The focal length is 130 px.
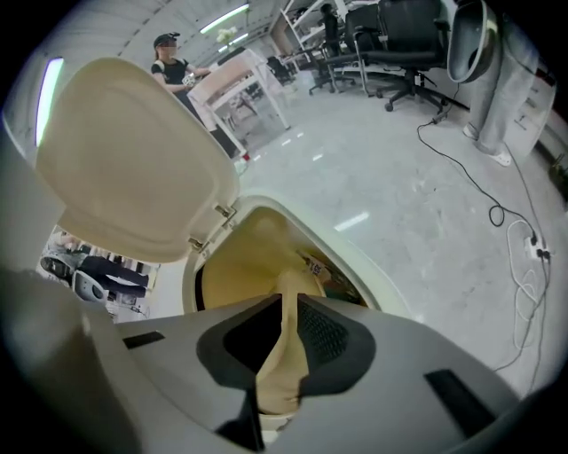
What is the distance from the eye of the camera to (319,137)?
817mm

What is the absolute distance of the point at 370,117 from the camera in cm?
69.8

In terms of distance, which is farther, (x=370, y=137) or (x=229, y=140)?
(x=229, y=140)

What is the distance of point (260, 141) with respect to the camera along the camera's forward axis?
1.247m

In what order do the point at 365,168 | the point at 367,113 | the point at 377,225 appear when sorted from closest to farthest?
the point at 377,225 < the point at 365,168 < the point at 367,113

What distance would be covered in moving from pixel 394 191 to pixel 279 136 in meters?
1.077

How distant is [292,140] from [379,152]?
2.181ft

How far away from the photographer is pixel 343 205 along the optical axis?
1.768 feet

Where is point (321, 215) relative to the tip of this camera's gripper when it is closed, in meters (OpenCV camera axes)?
(0.156, -0.111, 0.460)

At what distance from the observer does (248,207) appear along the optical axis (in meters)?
0.167

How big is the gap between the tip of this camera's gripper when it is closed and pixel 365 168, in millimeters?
682

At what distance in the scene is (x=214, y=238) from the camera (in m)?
0.174

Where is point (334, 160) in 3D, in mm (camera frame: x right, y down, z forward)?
(257, -370, 667)

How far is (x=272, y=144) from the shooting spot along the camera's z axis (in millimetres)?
1078

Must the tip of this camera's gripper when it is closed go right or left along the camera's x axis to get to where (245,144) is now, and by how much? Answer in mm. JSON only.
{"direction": "left", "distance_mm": 490}

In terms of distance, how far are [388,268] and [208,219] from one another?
0.503m

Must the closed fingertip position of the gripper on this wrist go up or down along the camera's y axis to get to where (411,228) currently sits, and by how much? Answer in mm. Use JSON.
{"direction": "up", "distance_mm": 54}

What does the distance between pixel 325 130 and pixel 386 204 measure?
2.408 ft

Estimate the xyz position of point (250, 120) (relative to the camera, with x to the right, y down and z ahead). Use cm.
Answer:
(-65.9, -196.3, 199.4)

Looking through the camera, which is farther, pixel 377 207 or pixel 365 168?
pixel 365 168

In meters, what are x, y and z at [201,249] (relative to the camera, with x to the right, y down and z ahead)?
(-0.123, 0.030, 0.173)

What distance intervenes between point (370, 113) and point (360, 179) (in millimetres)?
706

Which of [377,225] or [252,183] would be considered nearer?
[377,225]

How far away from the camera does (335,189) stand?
58.7cm

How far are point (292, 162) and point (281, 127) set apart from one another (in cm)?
72.3

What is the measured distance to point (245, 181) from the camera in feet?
3.245

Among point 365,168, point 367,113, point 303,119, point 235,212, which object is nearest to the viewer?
point 235,212
